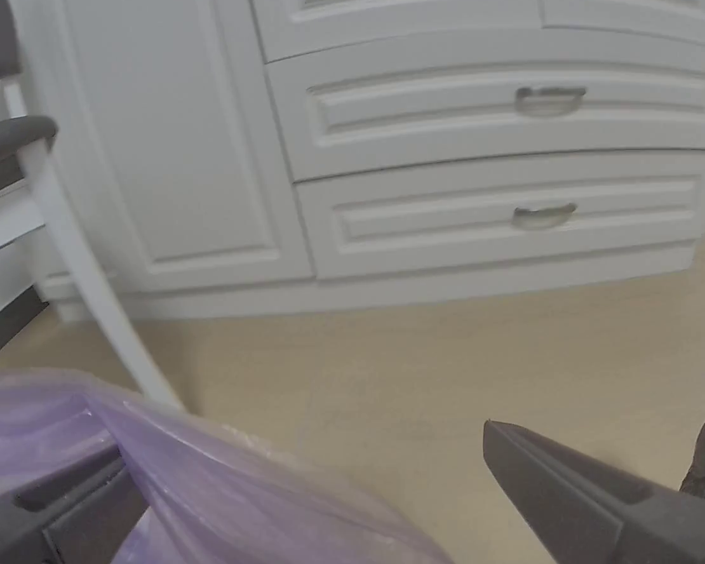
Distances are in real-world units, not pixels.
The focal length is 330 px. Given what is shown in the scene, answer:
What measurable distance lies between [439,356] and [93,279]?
0.468 m

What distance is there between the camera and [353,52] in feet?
1.271

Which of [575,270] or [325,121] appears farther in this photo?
[575,270]

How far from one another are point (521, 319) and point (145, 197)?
2.302 ft

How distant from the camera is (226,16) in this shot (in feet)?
1.184

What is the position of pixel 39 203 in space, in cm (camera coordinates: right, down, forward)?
(-27.2, -6.6, 20.8)

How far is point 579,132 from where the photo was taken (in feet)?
1.372

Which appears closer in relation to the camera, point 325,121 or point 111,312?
point 111,312

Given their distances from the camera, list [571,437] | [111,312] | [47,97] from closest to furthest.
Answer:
[111,312], [571,437], [47,97]

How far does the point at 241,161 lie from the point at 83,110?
326 mm

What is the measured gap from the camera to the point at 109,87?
40.9 cm

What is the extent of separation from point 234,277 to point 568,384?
58.2 cm

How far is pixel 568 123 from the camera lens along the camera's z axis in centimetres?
41.3

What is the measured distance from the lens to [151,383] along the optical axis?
13.34 inches

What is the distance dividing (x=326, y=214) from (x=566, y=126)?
39.8 cm

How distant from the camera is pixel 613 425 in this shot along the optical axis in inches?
13.32

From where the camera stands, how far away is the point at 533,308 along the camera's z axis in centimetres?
55.3

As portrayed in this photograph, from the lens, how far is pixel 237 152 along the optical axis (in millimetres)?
473

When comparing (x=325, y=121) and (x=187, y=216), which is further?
(x=187, y=216)

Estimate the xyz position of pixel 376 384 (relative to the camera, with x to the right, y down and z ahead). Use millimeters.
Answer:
(36, 150, 475)

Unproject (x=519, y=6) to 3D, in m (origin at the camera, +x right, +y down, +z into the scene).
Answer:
(0.236, -0.369, 0.338)

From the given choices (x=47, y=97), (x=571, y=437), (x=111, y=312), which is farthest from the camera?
(x=47, y=97)

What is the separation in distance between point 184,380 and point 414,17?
669 mm
